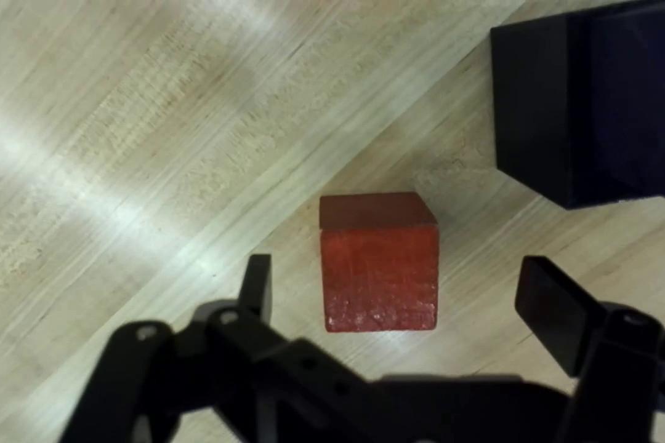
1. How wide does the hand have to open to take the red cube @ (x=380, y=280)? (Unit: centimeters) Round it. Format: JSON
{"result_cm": 5}
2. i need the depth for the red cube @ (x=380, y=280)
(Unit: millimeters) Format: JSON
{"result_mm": 192}
